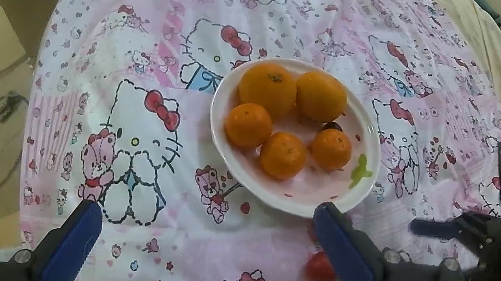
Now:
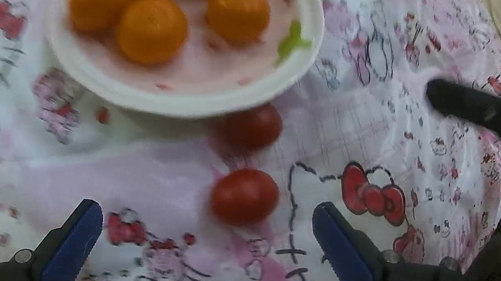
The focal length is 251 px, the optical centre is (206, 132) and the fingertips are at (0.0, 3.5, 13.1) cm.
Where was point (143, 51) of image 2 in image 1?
[280, 171]
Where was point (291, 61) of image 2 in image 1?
[359, 186]
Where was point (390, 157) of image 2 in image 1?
[409, 245]
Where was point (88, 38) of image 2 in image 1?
[236, 150]
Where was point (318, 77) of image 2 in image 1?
[372, 194]
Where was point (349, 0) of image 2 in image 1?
[396, 136]
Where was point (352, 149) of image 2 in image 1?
[387, 240]
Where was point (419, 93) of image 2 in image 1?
[434, 199]
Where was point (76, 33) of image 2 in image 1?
[231, 145]
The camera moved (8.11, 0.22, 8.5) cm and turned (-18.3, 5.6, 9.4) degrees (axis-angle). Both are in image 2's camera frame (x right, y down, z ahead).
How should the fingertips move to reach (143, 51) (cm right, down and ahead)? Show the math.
In image 1: (280, 171)
Lens distortion: too large to triangulate
Depth by eye: about 13.7 cm
Right of the camera: about -3.7 cm
Down from the camera: about -4.7 cm
Offset = (right, down, depth) - fingertips = (-3.7, -4.7, 13.7) - (0.0, 3.5, 13.1) = (-3.7, -8.2, 0.6) cm
If I closed now, would that point be between the fingertips? no
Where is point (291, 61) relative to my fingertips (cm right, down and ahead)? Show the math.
In image 1: (359, 186)
Lens distortion: too large to triangulate
Depth by eye: about 14.6 cm
Right of the camera: about 5.3 cm
Down from the camera: about -4.4 cm
Offset = (right, down, depth) - fingertips = (5.3, -4.4, 14.6) - (0.0, 3.5, 13.1) = (5.3, -7.9, 1.5) cm
If I closed now, would that point be between the fingertips? no
